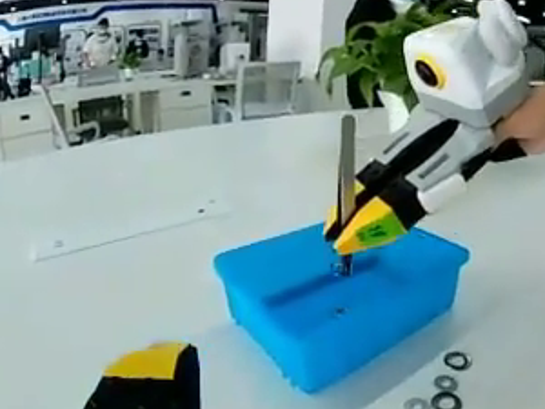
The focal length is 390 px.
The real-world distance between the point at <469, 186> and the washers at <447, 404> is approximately 440 mm.
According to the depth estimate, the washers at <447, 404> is 195 mm from the camera.
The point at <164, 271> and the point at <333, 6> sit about 3226 mm from each other.
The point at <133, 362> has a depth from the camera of 97 mm.
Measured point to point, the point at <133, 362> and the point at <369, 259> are 298 mm apart.
